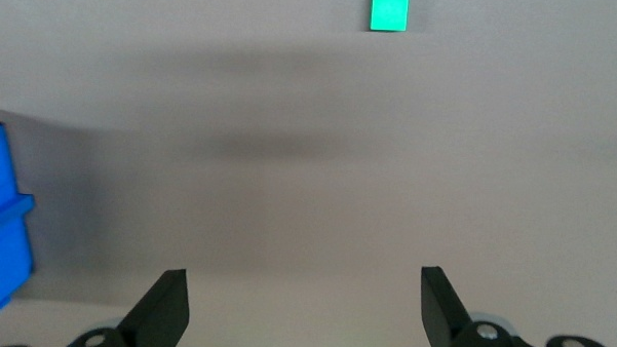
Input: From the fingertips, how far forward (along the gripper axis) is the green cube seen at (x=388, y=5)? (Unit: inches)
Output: Close to 10.0 in.
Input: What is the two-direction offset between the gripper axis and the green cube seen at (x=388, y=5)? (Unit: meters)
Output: Go 0.071 m to the right and 0.156 m up.
